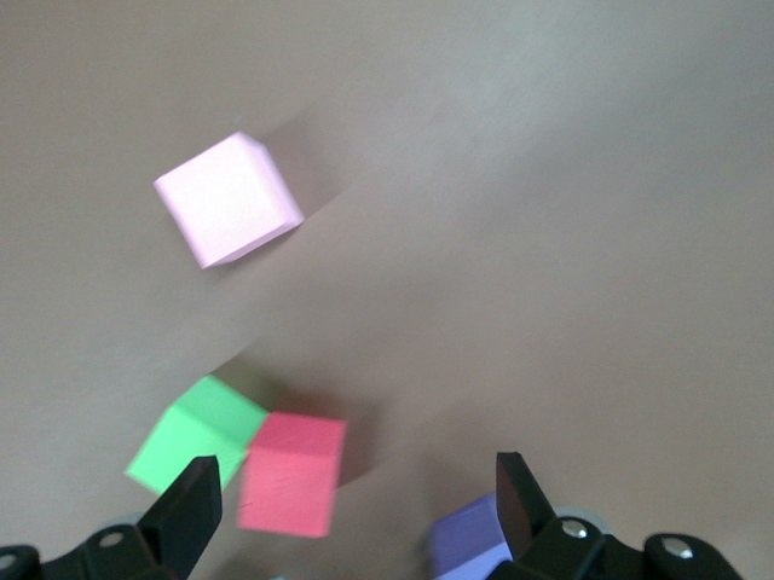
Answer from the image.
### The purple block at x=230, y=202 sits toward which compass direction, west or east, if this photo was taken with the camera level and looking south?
East

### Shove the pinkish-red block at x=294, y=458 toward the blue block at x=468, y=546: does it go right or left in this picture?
Right

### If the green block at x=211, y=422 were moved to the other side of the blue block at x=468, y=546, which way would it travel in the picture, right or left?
Right

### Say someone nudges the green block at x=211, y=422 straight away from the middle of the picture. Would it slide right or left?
Left

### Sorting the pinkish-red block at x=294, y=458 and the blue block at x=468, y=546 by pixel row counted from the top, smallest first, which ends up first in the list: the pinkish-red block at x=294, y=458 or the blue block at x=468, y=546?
The pinkish-red block

